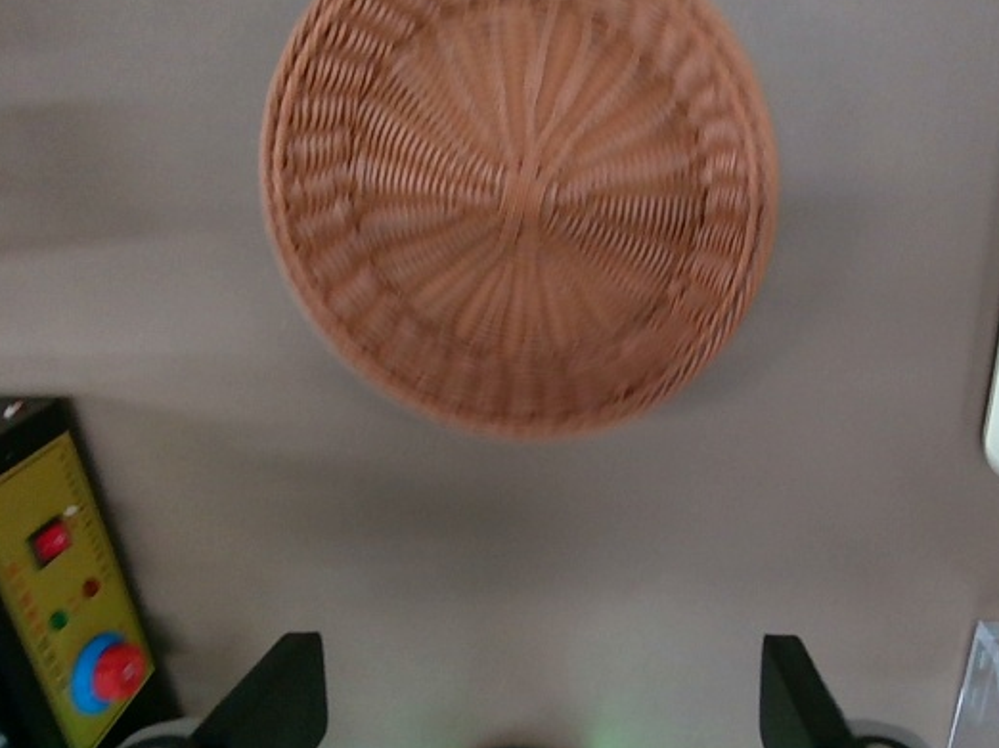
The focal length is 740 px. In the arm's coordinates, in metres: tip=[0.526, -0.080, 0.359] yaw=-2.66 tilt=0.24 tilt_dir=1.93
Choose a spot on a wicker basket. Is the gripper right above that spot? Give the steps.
Wicker basket: at (519, 163)
Going straight down, the gripper lands at: (598, 277)
Gap right in the image ≈ -0.047 m
Gap up in the image ≈ 0.071 m
Image right, in the arm's axes = (cos(yaw), sin(yaw)) = (cos(-2.66), sin(-2.66)) = (-0.886, -0.463)
Image up, in the arm's axes = (-sin(yaw), cos(yaw)) = (0.463, -0.886)
Move = gap right × image right + gap up × image up = -0.047 × (-0.886, -0.463) + 0.071 × (0.463, -0.886) = (0.075, -0.041) m
New position = tip + move = (0.526, -0.080) + (0.075, -0.041) = (0.601, -0.121) m
Length of the move = √(0.075² + (-0.041)²) = 0.085 m
Lined up (within 0.02 m)? 0.085 ≥ 0.02, so no
